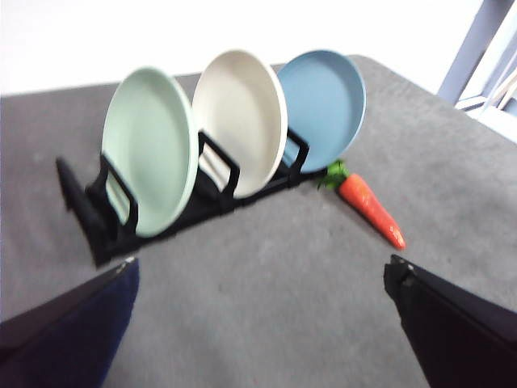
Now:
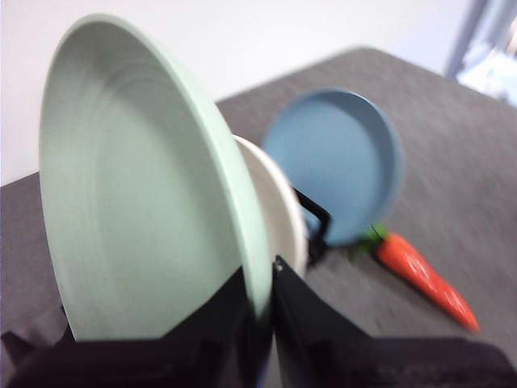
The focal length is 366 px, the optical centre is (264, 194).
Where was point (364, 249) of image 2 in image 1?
[331, 184]
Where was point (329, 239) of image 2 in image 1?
[303, 167]
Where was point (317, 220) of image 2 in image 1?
[298, 151]
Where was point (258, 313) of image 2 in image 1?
on the gripper
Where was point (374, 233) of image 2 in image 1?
[339, 169]
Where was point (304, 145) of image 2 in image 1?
[298, 95]
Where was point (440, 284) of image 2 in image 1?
[383, 213]
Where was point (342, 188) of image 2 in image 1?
[322, 131]
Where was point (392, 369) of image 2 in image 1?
on the gripper
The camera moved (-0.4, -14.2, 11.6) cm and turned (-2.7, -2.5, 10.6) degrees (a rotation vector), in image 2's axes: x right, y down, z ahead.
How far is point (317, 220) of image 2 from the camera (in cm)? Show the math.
Same point in image 1: (298, 151)
Lens distortion: small
Corrected for the turn = (298, 151) rotated by (2.7, 2.5, -10.6) degrees = (304, 126)
Disparity in y = 126 - 220 = -94 px
Pixels from centre = 126 - 194 = -68 px
Depth = (focal length × move down - pixels from centre × move ahead) / disparity = (366 × (-14.2) - (-68) × 11.6) / (-94) = (-5197.2 - (-788.8)) / (-94) = -4408.4 / (-94) = 46.9 cm
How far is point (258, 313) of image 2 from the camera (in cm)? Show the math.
Same point in image 1: it moves with the camera, so can't triangulate
Depth by eye ≈ 10.2 cm
